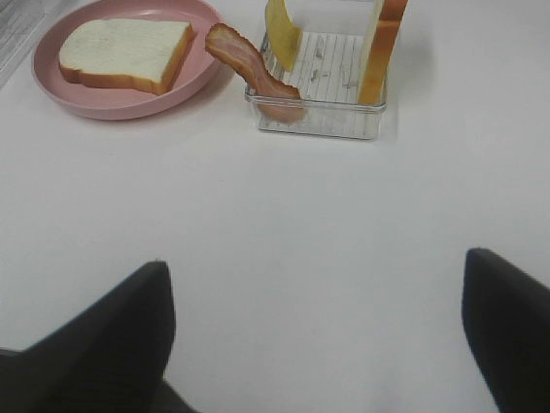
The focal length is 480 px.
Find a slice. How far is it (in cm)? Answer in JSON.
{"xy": [118, 52], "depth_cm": 52.5}
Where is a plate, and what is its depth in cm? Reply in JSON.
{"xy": [104, 104], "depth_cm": 50.8}
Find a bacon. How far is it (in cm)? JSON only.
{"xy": [225, 44], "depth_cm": 44.7}
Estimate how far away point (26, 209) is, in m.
0.431
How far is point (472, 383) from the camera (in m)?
0.332
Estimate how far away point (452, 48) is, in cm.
56.8
